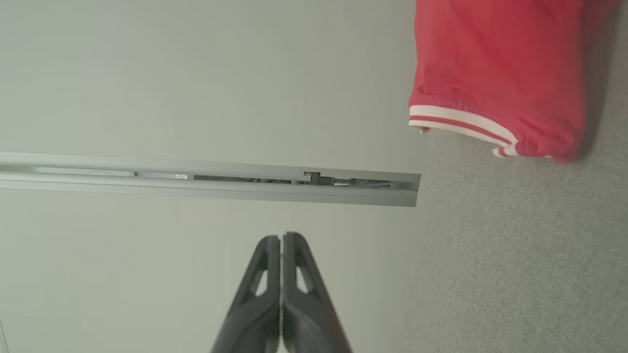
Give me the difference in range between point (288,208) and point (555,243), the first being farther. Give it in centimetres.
The depth offset of point (288,208) relative to point (555,243) is 59.5cm.
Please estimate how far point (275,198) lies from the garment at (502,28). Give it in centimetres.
The 3D distance between point (275,198) and the garment at (502,28) comes to 61.3cm.
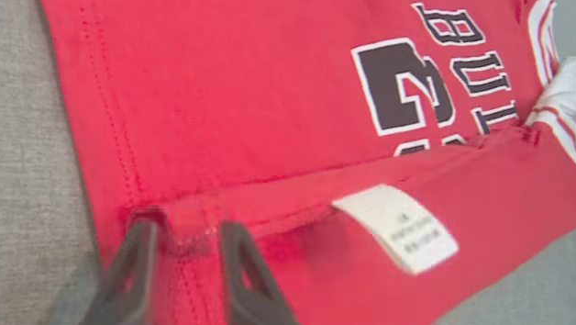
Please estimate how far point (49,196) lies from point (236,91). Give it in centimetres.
The 3D distance between point (49,196) and point (236,91) comes to 8.0cm.
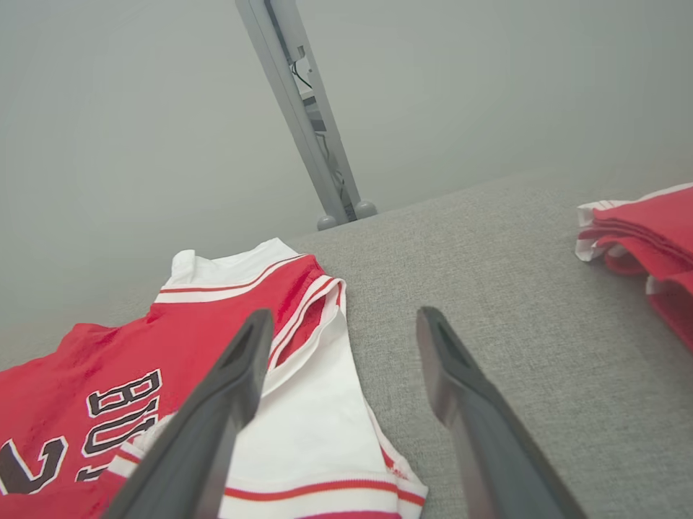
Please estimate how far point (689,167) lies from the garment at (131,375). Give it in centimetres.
The 3D distance between point (689,167) and the garment at (131,375) comes to 46.2cm.
